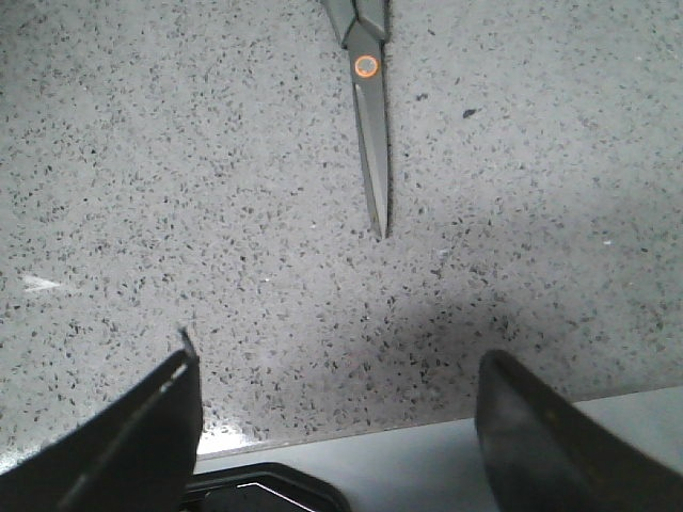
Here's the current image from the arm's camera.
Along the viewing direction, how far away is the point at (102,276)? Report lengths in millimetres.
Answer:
235 millimetres
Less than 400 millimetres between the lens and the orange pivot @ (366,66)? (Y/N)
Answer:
Y
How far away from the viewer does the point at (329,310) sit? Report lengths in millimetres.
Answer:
229 millimetres
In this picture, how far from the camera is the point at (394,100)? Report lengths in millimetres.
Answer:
251 millimetres
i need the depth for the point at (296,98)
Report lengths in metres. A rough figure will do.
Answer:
0.25 metres
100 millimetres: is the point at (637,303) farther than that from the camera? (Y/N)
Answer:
Y
